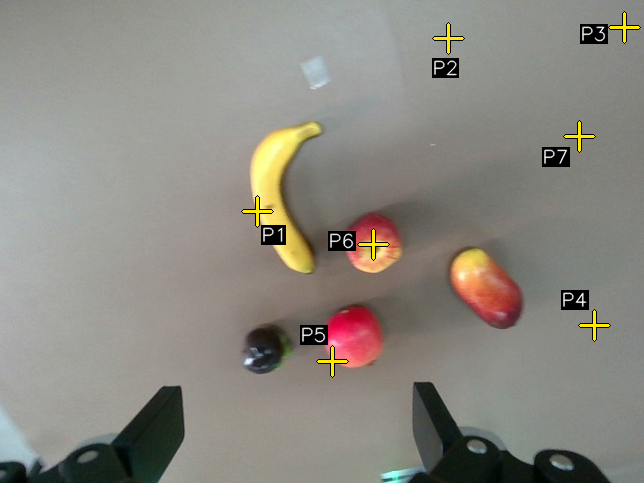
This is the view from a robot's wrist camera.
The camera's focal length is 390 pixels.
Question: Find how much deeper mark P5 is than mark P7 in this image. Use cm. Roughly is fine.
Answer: Close to 15 cm.

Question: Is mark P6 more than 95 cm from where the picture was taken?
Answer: No.

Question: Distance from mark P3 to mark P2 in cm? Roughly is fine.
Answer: Looks like 18 cm.

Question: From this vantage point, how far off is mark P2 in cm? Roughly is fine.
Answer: That's 42 cm.

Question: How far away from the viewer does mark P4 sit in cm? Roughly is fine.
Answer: About 55 cm from the camera.

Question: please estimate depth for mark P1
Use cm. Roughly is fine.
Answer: I'd estimate 51 cm.

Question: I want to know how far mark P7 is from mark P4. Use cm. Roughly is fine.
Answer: Looks like 27 cm.

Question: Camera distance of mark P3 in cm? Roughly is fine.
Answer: 41 cm or so.

